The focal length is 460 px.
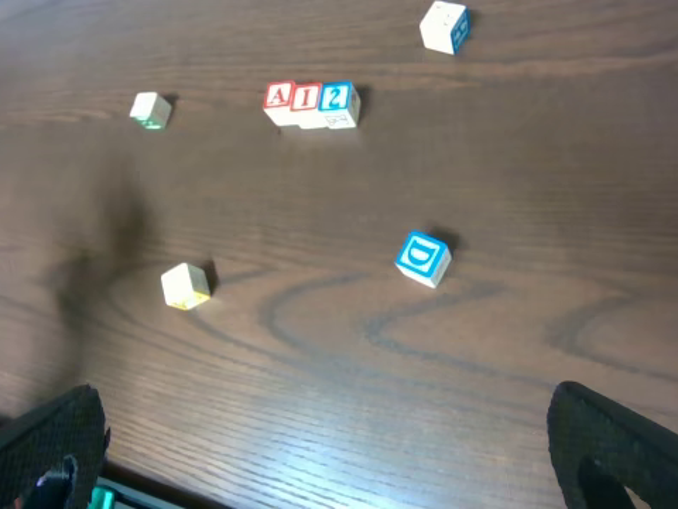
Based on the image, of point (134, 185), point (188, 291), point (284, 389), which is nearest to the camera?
point (284, 389)

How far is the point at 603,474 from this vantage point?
8.1cm

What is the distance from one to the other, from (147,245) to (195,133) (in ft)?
0.446

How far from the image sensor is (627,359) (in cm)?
30.5

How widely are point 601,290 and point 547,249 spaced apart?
0.146ft

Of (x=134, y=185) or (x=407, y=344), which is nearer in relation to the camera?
(x=407, y=344)

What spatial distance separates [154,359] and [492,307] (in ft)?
1.022

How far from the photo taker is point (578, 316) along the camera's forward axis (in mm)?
323

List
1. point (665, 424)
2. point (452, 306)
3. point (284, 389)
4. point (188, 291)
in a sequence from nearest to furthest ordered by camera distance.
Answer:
1. point (665, 424)
2. point (452, 306)
3. point (284, 389)
4. point (188, 291)

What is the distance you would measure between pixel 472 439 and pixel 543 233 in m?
0.157

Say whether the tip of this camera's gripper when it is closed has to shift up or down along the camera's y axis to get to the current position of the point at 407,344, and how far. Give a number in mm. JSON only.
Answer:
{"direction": "down", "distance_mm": 35}

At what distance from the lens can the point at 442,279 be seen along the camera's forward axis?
1.189 ft

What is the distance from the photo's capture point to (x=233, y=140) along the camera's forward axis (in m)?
0.485

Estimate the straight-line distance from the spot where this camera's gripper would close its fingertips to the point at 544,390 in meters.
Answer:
0.270

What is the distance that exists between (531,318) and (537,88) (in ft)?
0.630

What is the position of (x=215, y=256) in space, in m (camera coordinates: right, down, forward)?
(-0.122, 0.002, 0.447)

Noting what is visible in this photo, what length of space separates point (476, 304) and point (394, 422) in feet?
0.350

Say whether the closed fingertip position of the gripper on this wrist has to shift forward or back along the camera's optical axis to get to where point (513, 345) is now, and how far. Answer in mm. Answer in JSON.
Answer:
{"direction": "forward", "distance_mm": 237}

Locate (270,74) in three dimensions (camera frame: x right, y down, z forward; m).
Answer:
(-0.075, -0.196, 0.495)

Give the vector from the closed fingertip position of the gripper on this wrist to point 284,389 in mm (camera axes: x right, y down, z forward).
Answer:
(-41, 78, 286)

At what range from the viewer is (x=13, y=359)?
19.85 inches

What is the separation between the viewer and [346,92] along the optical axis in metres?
0.412

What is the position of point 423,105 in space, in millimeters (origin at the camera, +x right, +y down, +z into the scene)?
(76, -135, 416)

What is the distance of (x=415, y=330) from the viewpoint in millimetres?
358

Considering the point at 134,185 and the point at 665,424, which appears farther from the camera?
the point at 134,185

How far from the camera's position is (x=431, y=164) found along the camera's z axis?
396mm
